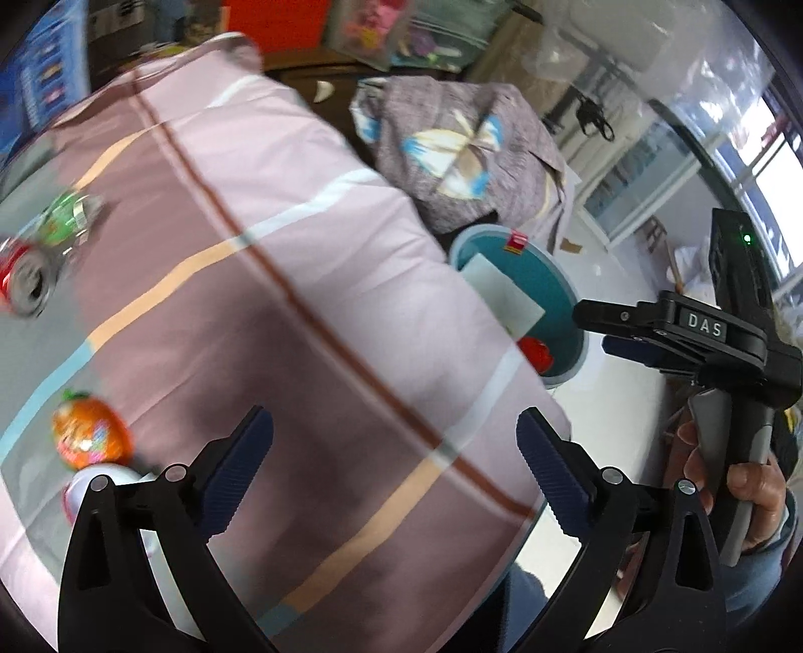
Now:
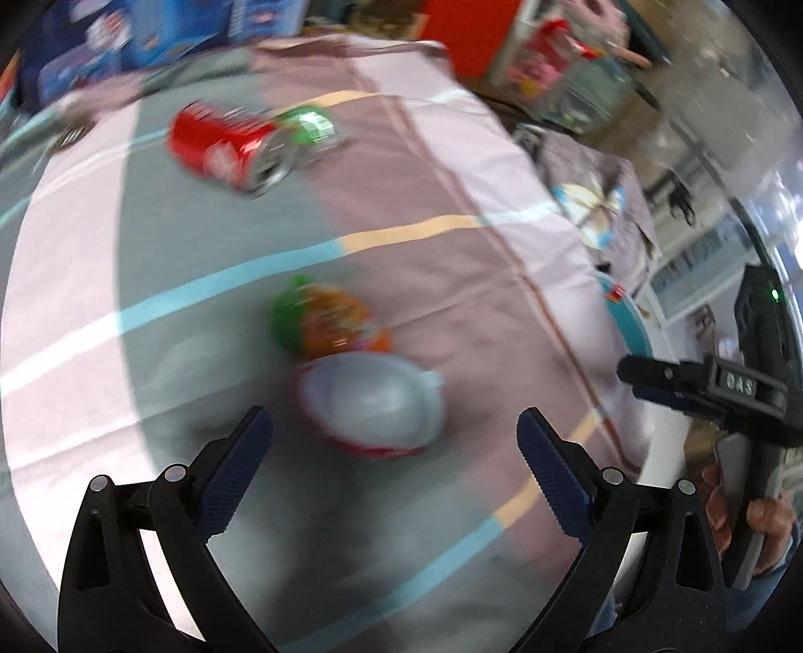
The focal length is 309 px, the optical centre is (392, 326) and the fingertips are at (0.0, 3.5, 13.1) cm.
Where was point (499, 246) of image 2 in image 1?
[259, 268]
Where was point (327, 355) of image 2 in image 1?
[80, 472]
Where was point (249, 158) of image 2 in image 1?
[8, 290]
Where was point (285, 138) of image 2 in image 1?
[37, 249]
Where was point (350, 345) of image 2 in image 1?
[87, 460]
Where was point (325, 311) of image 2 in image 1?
[64, 434]
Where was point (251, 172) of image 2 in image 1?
[19, 298]
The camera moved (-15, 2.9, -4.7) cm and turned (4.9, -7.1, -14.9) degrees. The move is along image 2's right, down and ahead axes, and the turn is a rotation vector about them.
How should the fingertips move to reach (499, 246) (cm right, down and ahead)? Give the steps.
Same point in image 1: (259, 268)
Lens distortion: too large to triangulate
Depth by eye ≈ 25.5 cm
Right of the camera ≈ 9.4 cm
Down from the camera ≈ -7.0 cm
Offset = (right, down, depth) - fingertips = (9.4, -7.0, 25.5) - (0.0, 3.5, 13.1) = (9.4, -10.5, 12.4) cm
Between the fingers? no
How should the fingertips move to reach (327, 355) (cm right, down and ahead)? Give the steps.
Same point in image 1: (80, 472)
Lens distortion: too large to triangulate
Depth by eye ≈ 15.3 cm
Right of the camera = (x - centre x) × depth / focal length = (327 - 392) × 15.3 / 309 = -3.2 cm
Down from the camera = (y - centre y) × depth / focal length = (355 - 326) × 15.3 / 309 = 1.4 cm
Offset = (right, down, depth) - fingertips = (-3.2, 1.4, 15.3) - (0.0, 3.5, 13.1) = (-3.2, -2.1, 2.2) cm
Between the fingers? no
